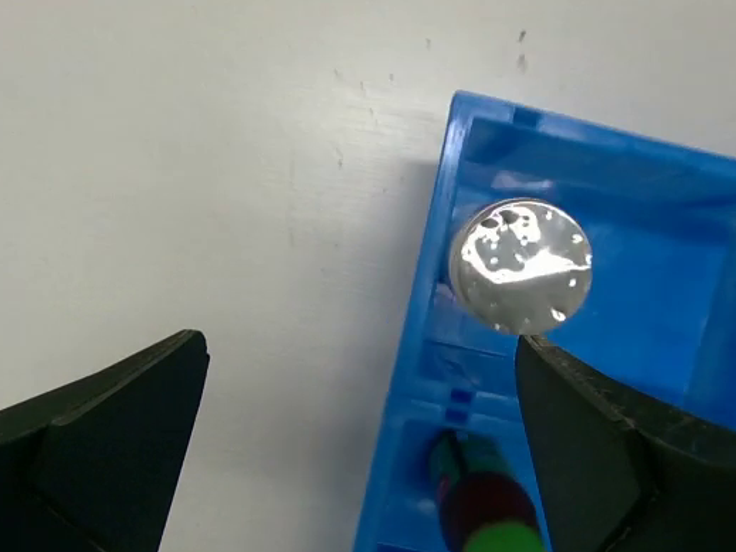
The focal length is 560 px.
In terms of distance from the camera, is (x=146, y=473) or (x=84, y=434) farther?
(x=146, y=473)

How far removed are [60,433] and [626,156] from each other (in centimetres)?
27.7

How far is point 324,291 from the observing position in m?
0.385

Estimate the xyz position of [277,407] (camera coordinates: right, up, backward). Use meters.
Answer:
(-0.063, -0.093, -0.391)

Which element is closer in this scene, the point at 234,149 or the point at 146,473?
the point at 146,473

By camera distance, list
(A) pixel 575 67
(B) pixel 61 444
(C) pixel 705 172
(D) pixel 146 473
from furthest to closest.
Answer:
1. (A) pixel 575 67
2. (C) pixel 705 172
3. (D) pixel 146 473
4. (B) pixel 61 444

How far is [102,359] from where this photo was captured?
1.273 ft

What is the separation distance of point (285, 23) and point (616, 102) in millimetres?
230

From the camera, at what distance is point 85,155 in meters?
0.379

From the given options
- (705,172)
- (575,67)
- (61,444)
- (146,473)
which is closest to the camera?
(61,444)

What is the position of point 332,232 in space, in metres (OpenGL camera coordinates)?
(-0.024, 0.030, -0.382)

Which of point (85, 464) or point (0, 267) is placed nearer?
point (85, 464)

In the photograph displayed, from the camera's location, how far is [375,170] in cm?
37.9

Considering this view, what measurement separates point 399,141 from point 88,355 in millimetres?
261

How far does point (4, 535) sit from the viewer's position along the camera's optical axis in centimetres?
7.3

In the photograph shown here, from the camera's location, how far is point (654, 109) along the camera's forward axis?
37.7 centimetres

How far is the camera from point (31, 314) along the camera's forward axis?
0.386 m

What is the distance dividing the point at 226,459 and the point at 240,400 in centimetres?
4.4

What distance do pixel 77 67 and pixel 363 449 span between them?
325 mm

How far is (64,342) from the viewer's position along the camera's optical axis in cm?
38.7

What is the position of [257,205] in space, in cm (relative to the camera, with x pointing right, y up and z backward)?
(-7.5, 4.8, -38.1)

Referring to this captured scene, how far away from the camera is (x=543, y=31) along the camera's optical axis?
1.225ft

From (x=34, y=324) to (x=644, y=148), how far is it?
39.7cm
